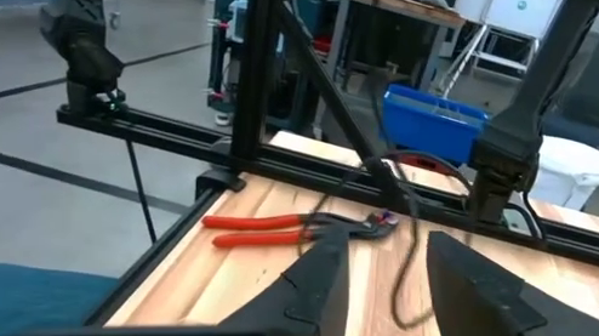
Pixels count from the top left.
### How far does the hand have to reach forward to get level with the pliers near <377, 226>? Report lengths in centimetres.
That'd be 35.5 centimeters.

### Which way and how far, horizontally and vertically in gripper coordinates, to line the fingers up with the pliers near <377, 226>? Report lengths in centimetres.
You'd move 1.9 centimeters right and 18.0 centimeters down.

